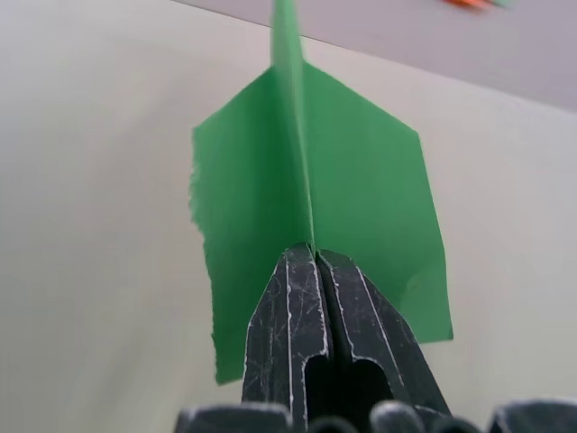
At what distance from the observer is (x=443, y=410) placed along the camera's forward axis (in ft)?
0.179

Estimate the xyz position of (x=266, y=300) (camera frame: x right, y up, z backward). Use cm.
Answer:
(-0.5, -1.8, -7.1)

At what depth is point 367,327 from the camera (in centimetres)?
6.3

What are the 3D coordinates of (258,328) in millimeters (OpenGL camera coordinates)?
(-6, -22, -67)

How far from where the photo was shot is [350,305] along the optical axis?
6.7 cm

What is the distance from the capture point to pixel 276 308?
0.222 feet

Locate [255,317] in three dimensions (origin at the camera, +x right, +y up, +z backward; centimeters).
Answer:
(-0.7, -2.0, -7.0)

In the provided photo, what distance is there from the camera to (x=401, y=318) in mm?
68

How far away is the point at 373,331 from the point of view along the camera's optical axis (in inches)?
2.48

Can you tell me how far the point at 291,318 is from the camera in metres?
0.063

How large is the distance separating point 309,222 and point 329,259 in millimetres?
16

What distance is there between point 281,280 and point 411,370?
2.9 cm

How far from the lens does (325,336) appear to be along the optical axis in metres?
0.060

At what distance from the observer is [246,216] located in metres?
0.119
